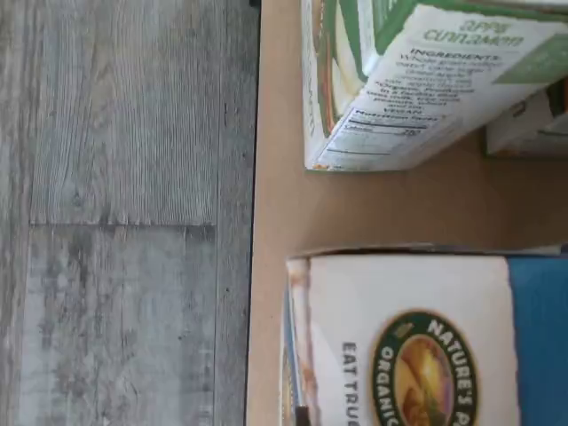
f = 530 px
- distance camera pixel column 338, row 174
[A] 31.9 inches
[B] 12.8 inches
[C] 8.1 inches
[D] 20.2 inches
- B
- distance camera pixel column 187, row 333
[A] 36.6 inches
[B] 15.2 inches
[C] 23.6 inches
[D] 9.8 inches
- B
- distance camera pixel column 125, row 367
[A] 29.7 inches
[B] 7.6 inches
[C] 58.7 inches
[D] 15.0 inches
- D
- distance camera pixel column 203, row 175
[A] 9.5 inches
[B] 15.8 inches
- B
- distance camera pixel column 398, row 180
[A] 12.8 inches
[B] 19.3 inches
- A
